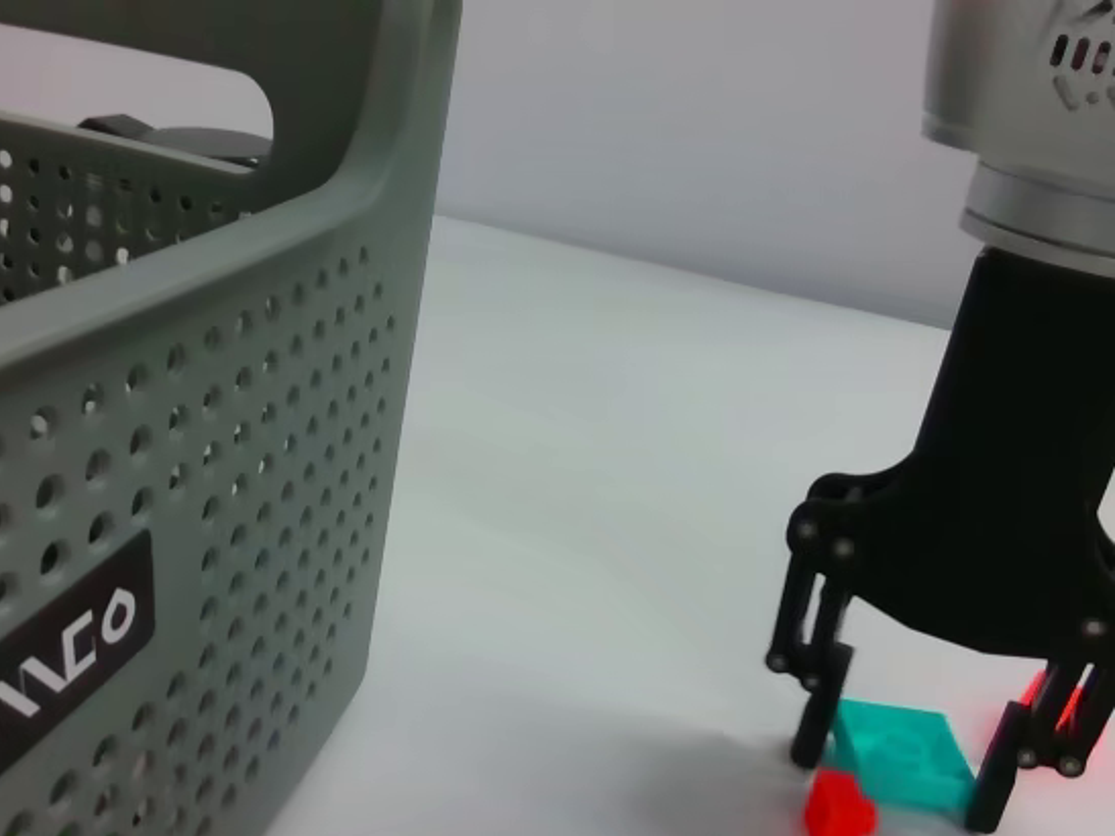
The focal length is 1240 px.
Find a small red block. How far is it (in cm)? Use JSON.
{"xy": [840, 816], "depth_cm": 31.1}
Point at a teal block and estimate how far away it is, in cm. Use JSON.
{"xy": [904, 755], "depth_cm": 33.9}
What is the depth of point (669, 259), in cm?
80.7
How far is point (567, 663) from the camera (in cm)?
38.0
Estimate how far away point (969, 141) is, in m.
0.254
